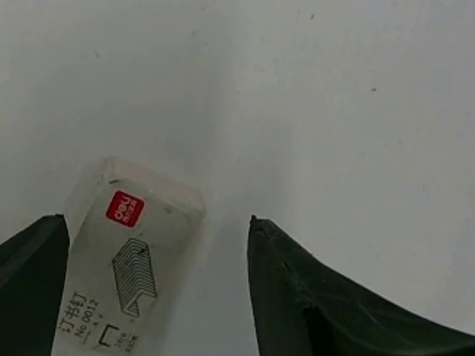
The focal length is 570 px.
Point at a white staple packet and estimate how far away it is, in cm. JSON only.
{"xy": [132, 218], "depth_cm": 15.4}
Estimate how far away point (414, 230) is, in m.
0.181
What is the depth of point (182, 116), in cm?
16.1
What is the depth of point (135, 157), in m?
0.163
